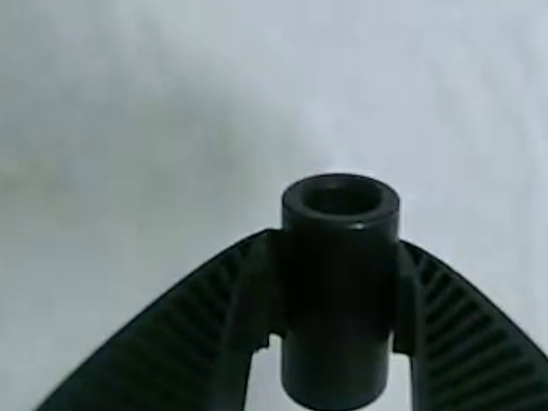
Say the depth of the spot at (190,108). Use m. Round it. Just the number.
0.17

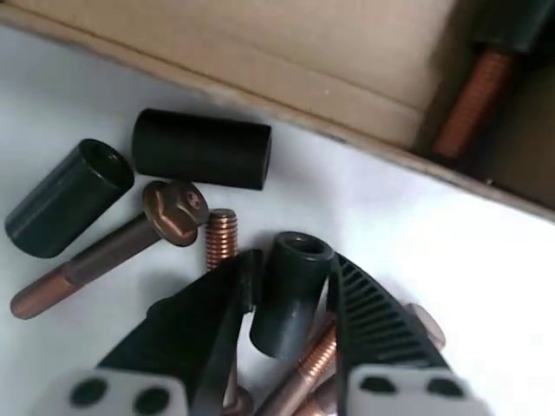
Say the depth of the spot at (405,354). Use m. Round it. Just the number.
0.09

